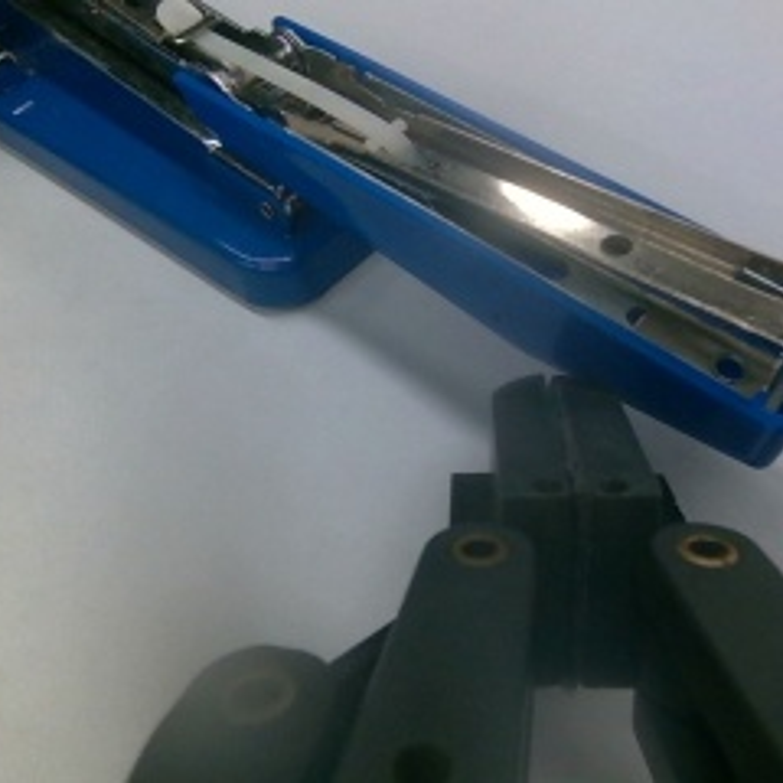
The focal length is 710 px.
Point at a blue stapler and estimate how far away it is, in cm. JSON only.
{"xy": [243, 138], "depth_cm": 12.1}
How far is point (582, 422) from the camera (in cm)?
8.6
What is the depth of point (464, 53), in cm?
18.0
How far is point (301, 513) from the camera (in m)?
0.112
